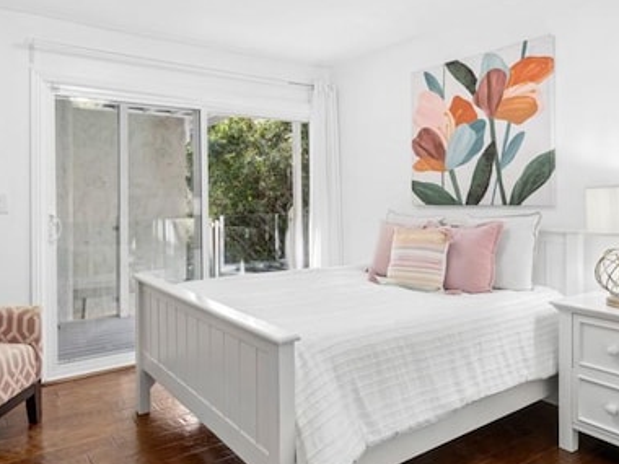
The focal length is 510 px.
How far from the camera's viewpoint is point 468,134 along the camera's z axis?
345 cm

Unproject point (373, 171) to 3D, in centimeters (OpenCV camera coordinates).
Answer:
(50, -49, 416)

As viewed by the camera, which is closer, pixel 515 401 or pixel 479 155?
pixel 515 401

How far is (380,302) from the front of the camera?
253 centimetres

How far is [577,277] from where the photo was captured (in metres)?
2.95

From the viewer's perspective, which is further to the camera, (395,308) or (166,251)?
(166,251)

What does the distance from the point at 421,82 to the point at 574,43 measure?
3.39ft

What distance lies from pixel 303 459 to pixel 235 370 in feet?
1.40

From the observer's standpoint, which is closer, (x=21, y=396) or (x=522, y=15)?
(x=21, y=396)

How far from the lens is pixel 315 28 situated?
345cm

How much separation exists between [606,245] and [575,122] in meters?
0.68

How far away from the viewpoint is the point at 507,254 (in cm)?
292

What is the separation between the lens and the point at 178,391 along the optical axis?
2427 millimetres

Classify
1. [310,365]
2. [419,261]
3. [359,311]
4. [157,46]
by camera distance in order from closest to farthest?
[310,365] < [359,311] < [419,261] < [157,46]

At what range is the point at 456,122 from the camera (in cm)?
351

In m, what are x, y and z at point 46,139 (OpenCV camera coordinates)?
(-1.70, -0.60, 3.10)

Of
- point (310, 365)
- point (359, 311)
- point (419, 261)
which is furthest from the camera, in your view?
point (419, 261)

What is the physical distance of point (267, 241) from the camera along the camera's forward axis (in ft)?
14.6

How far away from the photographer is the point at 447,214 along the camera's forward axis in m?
3.64

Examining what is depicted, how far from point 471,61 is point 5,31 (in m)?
2.96

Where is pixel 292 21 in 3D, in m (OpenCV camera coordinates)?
(-0.12, -1.39, 3.31)

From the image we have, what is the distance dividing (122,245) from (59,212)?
498 millimetres

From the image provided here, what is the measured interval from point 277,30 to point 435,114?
4.10 ft
